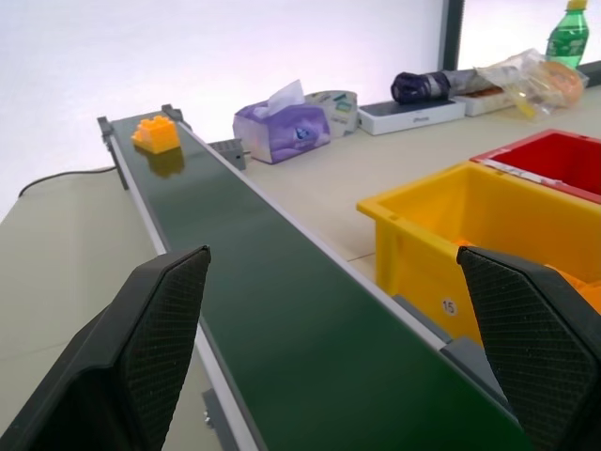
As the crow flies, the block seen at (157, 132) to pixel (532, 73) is 25 inches.
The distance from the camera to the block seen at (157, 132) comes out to 16 inches.
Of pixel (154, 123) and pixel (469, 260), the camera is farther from pixel (154, 123).
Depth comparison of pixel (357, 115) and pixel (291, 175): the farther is pixel (357, 115).
